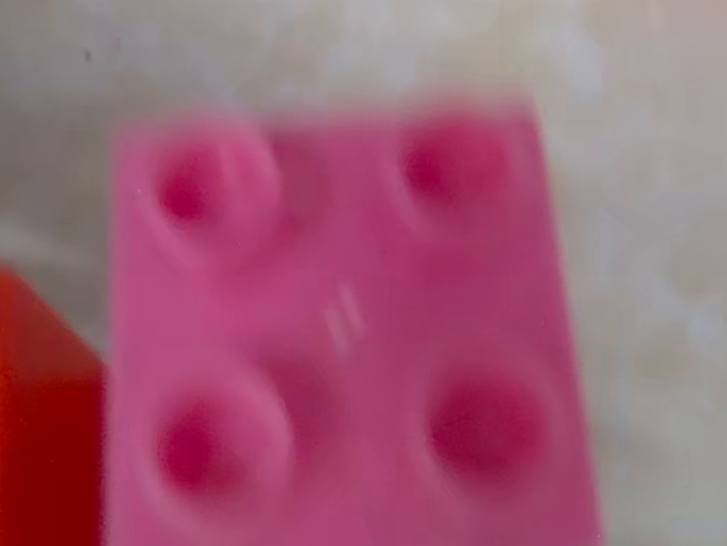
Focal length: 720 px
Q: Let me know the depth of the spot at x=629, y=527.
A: About 15.7 centimetres
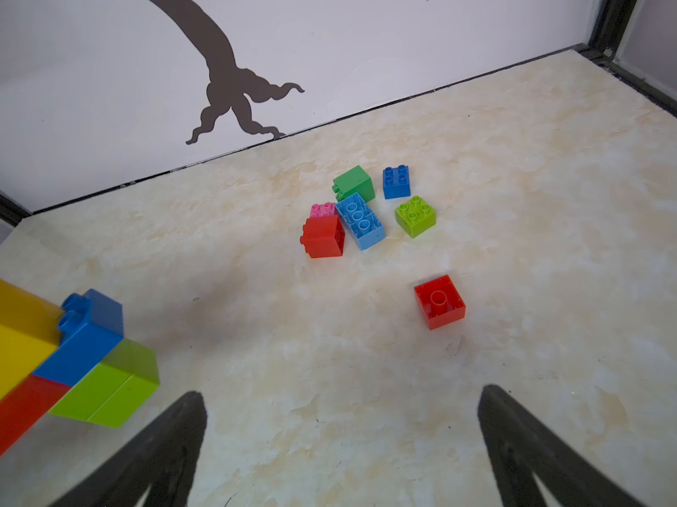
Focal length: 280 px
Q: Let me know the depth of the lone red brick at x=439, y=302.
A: About 24.5 centimetres
